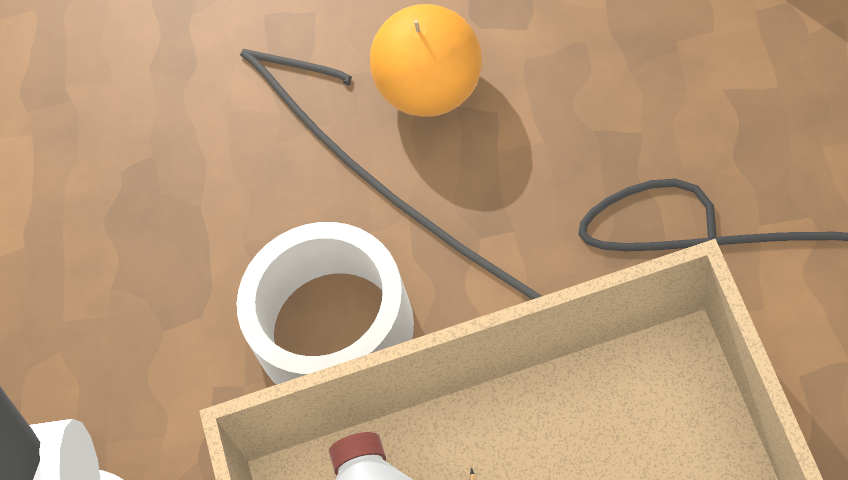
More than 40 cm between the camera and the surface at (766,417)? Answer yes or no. yes
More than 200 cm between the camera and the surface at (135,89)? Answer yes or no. no
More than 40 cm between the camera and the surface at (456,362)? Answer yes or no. yes
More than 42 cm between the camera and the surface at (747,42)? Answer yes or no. yes
